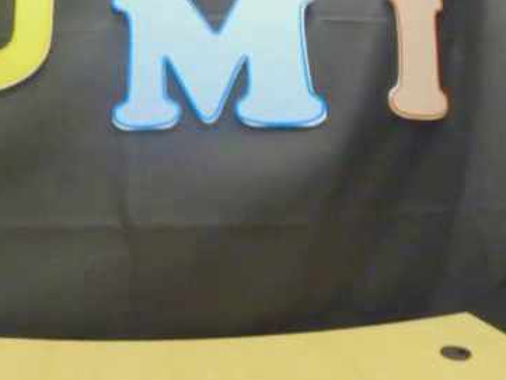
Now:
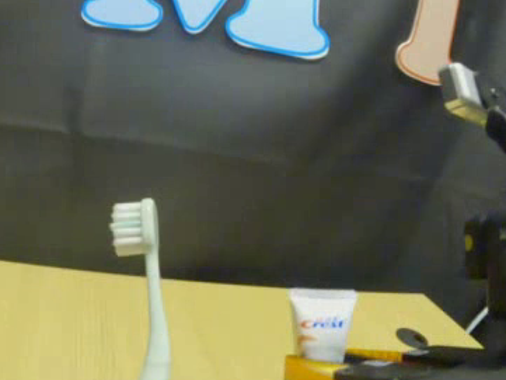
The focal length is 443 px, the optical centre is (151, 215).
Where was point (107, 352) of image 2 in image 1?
out of view
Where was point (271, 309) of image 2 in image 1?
[323, 349]
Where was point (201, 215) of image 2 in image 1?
[245, 280]
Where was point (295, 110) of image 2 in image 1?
[309, 172]
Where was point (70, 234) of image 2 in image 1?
[137, 313]
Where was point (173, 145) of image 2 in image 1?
[212, 222]
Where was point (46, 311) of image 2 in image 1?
[125, 377]
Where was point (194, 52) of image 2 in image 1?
[214, 139]
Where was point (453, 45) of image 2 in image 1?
[440, 77]
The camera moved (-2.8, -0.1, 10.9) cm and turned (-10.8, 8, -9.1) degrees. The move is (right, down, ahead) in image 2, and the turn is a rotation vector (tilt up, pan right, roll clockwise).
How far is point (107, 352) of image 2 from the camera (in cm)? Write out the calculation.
Match in image 1: out of view, so can't triangulate
Depth ≈ 49.4 cm
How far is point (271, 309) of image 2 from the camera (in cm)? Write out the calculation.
Match in image 1: (323, 349)
Lens distortion: too large to triangulate
Depth ≈ 67.4 cm
